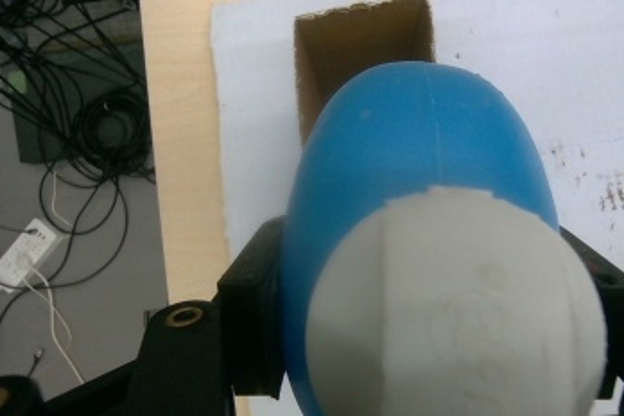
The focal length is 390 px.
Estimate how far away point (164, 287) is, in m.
1.144
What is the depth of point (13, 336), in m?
1.163
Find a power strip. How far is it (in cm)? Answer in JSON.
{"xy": [24, 257], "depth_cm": 116.0}
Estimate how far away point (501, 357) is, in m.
0.050
